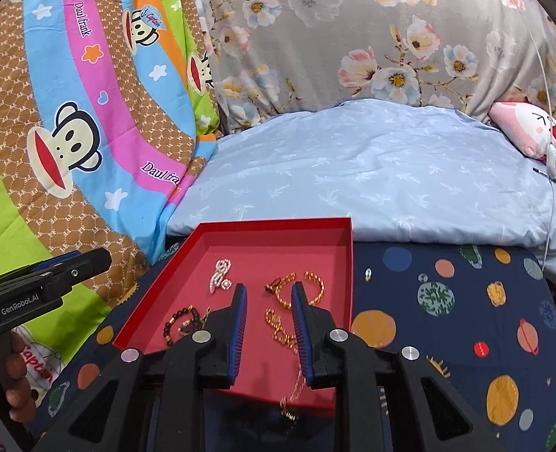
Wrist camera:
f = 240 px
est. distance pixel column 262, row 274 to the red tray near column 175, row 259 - 13 centimetres
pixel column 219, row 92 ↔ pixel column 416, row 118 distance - 81 centimetres
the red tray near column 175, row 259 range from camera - 31 centimetres
